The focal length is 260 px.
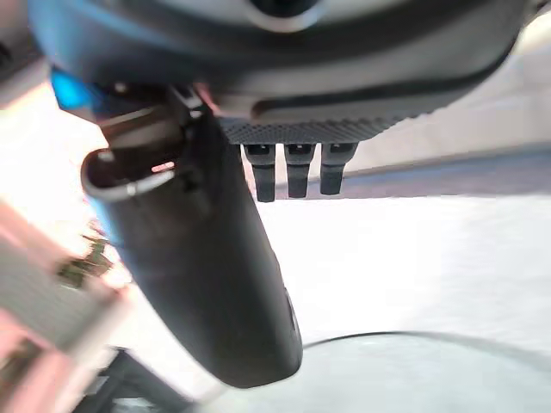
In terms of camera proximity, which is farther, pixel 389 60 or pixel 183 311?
pixel 183 311

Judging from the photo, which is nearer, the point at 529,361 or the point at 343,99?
the point at 343,99

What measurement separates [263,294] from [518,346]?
58.6cm

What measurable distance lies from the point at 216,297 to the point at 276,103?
51mm

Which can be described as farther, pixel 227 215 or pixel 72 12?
pixel 227 215

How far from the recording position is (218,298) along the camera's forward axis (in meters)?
0.071

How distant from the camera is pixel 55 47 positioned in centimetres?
4.5

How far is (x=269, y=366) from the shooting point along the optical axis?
3.62 inches

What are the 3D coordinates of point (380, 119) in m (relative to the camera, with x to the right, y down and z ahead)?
(0.025, -0.022, 0.060)

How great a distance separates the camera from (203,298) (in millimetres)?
70

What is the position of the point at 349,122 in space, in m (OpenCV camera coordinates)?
(0.019, -0.024, 0.067)

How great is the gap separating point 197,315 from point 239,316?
0.012 meters

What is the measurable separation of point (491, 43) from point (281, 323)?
3.38 inches

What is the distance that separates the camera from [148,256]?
61 mm

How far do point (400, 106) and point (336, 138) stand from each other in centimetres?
2.4

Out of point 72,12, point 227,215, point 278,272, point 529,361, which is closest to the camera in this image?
point 72,12

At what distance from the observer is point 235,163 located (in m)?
0.068

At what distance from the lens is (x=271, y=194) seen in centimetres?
14.3

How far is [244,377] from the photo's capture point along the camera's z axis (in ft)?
0.299

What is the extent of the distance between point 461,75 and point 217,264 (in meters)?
0.066

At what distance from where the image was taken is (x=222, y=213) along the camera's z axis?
0.208 ft

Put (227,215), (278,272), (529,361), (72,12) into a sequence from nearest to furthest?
(72,12) < (227,215) < (278,272) < (529,361)

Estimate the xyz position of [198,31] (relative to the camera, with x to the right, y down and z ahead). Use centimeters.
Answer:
(-1.2, -3.0, 4.2)
